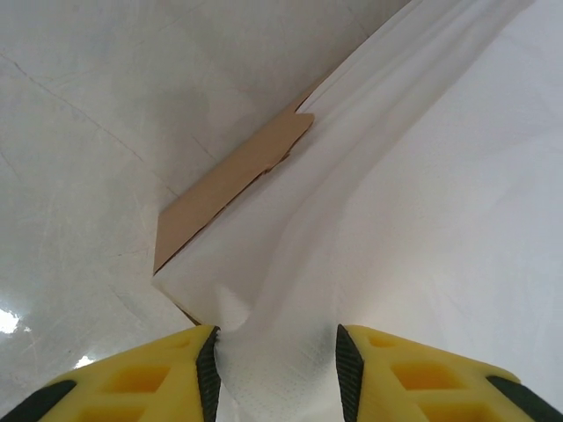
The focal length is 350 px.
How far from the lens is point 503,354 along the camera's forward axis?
129mm

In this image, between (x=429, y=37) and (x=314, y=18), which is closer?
(x=429, y=37)

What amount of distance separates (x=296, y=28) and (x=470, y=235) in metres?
0.101

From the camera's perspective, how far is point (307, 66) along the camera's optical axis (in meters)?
0.143

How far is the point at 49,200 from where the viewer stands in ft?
0.422

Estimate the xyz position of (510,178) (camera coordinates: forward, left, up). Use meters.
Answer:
(0.108, -0.074, 0.010)

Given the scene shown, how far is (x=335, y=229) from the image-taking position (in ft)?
0.303

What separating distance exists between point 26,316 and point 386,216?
143 millimetres

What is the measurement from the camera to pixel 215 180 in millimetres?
121

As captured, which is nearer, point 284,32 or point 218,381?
point 218,381

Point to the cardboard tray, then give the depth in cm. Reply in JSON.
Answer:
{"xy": [224, 193], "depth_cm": 9.8}

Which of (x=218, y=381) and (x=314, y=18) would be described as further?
(x=314, y=18)

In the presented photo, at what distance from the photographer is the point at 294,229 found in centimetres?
9.0

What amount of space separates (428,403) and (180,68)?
0.421 feet

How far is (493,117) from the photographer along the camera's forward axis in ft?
0.328

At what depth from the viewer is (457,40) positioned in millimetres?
94

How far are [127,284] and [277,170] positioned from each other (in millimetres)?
92

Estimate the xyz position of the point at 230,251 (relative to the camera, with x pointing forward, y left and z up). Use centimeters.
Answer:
(8.8, 1.2, -1.0)
